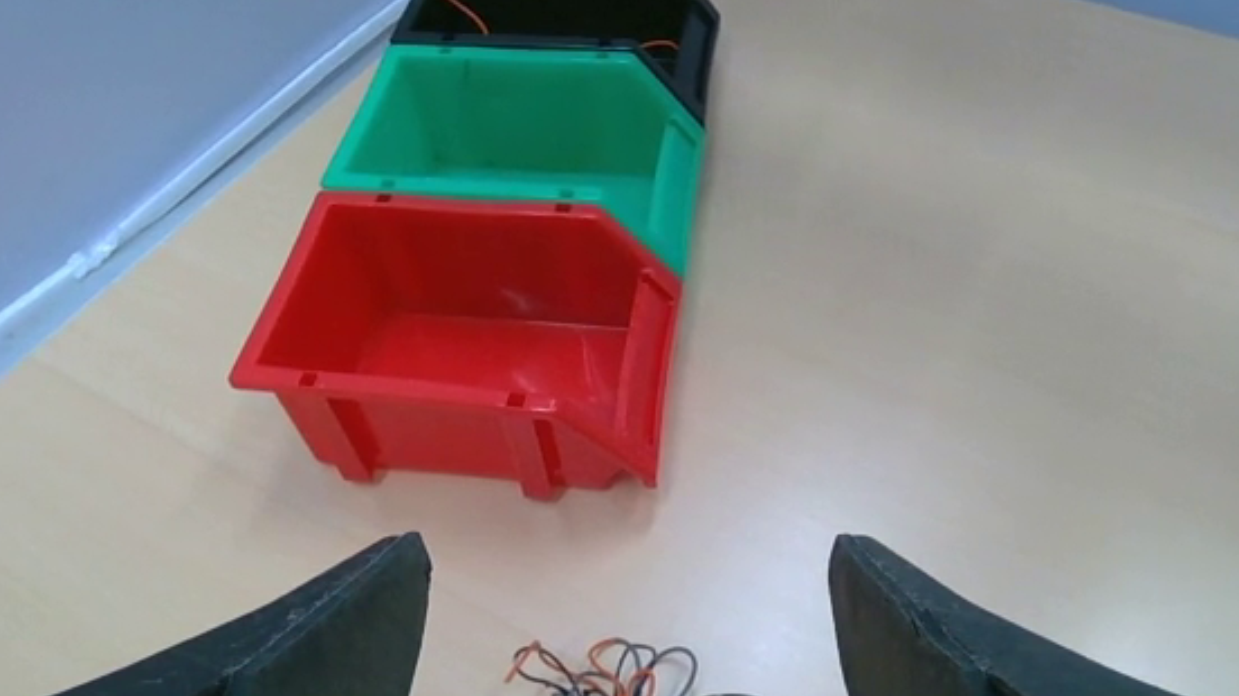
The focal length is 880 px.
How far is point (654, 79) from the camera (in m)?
0.487
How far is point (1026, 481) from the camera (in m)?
0.416
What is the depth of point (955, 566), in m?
0.393
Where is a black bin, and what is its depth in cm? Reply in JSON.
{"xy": [638, 3], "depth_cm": 56.8}
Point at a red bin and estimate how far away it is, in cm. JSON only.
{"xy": [438, 335], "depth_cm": 47.2}
